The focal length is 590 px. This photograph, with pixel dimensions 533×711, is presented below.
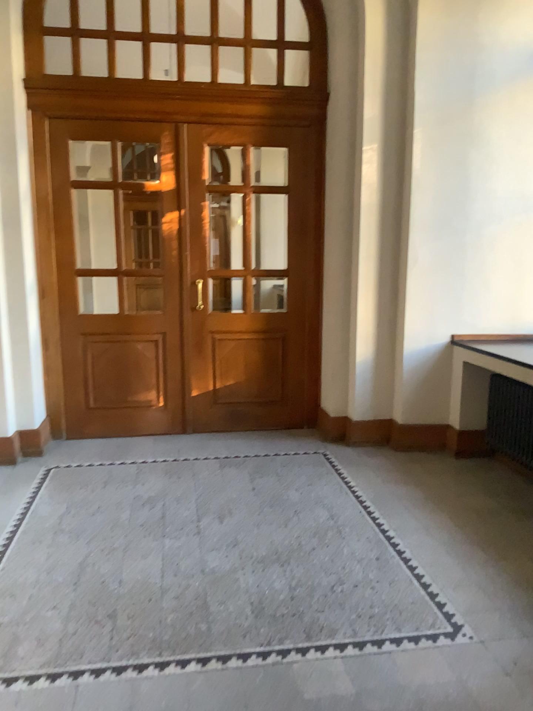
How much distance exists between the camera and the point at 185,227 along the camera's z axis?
495 centimetres

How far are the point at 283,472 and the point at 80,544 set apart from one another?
1593 millimetres

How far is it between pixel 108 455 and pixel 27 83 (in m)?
2.90

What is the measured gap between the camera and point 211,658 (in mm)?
2314

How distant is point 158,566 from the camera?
9.82ft

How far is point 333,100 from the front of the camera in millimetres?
4777

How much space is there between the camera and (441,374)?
4727 millimetres

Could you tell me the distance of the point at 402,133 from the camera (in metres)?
4.55

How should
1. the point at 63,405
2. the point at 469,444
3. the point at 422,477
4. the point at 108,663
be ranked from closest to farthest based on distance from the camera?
1. the point at 108,663
2. the point at 422,477
3. the point at 469,444
4. the point at 63,405

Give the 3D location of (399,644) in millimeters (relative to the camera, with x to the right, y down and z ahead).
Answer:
(548, 1208, 2410)

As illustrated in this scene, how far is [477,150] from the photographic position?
175 inches

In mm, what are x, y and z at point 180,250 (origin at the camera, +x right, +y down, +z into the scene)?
(-713, -821, 4969)

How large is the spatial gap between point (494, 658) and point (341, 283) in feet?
10.1

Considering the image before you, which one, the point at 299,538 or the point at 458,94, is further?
the point at 458,94

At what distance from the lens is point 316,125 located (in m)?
4.94

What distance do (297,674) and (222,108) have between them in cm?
411

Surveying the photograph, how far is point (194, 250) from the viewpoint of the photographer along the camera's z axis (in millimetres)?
4996

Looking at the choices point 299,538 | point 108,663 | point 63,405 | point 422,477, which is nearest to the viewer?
point 108,663

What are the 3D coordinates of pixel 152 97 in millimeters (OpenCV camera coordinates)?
(-896, -1991, 4703)

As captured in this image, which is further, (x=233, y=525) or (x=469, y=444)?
(x=469, y=444)

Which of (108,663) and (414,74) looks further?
(414,74)

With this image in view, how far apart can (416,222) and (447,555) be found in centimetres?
253

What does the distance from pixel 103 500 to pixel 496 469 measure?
2.81 m
